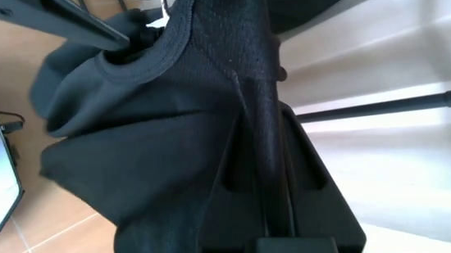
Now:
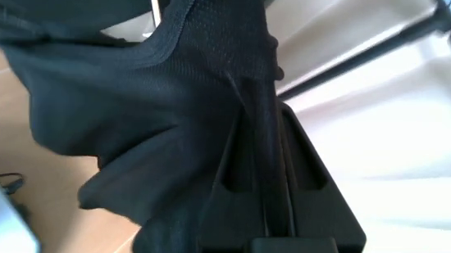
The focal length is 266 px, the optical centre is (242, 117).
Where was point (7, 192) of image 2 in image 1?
[2, 131]
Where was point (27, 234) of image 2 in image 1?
[13, 177]
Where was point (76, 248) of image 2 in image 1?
[52, 204]
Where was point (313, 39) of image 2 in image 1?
[345, 71]
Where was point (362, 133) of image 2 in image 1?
[364, 172]
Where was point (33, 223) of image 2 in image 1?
[19, 168]
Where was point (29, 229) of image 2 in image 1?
[15, 173]
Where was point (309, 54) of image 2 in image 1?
[336, 83]
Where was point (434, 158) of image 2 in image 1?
[426, 216]
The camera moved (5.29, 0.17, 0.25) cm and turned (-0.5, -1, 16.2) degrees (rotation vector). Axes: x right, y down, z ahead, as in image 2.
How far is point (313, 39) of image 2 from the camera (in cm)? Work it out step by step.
In image 1: (345, 71)
Lens distortion: small
Without the rotation = (345, 71) rotated by (0.5, 1, -16.2) degrees = (333, 41)
Disparity in x = 333 - 313 = 20 px
Pixels from centre = 333 - 242 = 91 px
Depth = (focal length * move right - pixels from centre * move ahead) / disparity = (266 * 5.29 - 91 * 0.25) / 20 = (1407.14 - 22.75) / 20 = 1384.39 / 20 = 69.2 cm
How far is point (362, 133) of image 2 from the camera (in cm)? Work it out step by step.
In image 1: (364, 172)
Lens distortion: small
Without the rotation = (364, 172) rotated by (0.5, 1, -16.2) degrees = (380, 133)
Disparity in x = 380 - 362 = 18 px
Pixels from centre = 380 - 242 = 138 px
Depth = (focal length * move right - pixels from centre * move ahead) / disparity = (266 * 5.29 - 138 * 0.25) / 18 = (1407.14 - 34.5) / 18 = 1372.64 / 18 = 76.3 cm
